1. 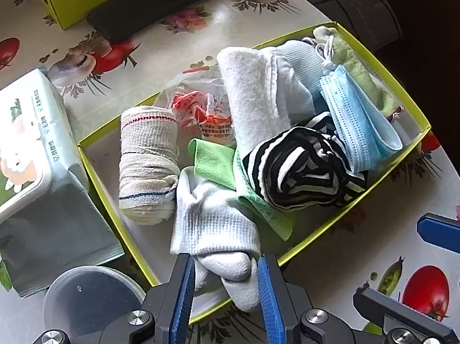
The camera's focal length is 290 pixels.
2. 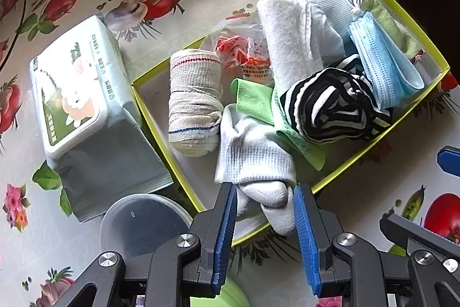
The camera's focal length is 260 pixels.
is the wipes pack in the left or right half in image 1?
left
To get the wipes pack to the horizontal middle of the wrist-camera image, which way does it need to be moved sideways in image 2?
right
